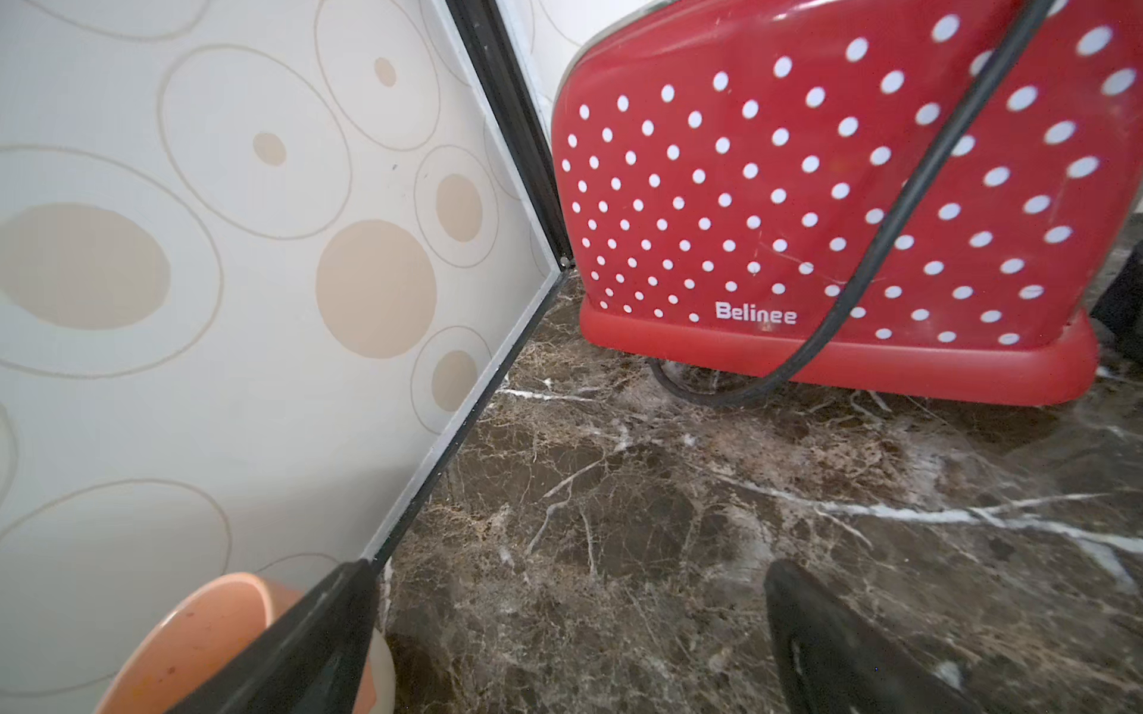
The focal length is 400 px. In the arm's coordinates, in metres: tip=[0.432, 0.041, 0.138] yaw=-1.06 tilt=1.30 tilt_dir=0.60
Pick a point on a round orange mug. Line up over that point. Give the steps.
Round orange mug: pixel (236, 606)
Where the gripper would land: (662, 688)
Offset right in the image ≈ -0.183 m
Offset up in the image ≈ 0.028 m
Image right, in the arm's axes = (cos(yaw), sin(yaw)) = (cos(-1.06), sin(-1.06)) = (0.489, -0.872)
Image up, in the arm's axes = (-sin(yaw), cos(yaw)) = (0.872, 0.489)
Move = offset right * image right + offset up * image up = -0.183 * (0.489, -0.872) + 0.028 * (0.872, 0.489) = (-0.065, 0.173) m
Goal = tip + move = (0.432, 0.041) + (-0.065, 0.173) = (0.367, 0.214) m
Distance to move = sqrt((-0.065)^2 + 0.173^2) = 0.185 m
Lined up already (within 0.02 m)? 0.185 >= 0.02, so no
